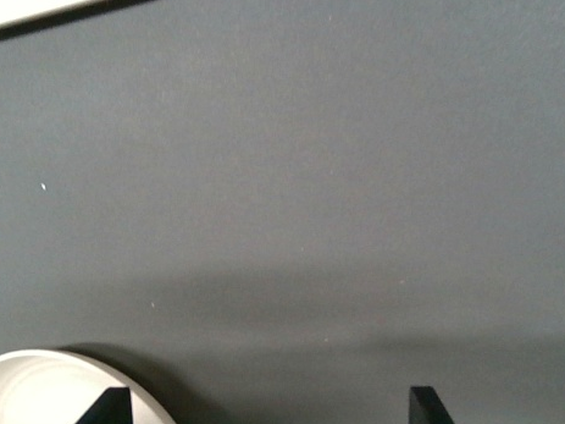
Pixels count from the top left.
the surface at (22,92) depth: 291 mm
camera-to-surface at (431,359) distance: 246 mm
the surface at (530,6) z-depth: 211 mm
the surface at (111,89) depth estimate: 274 mm
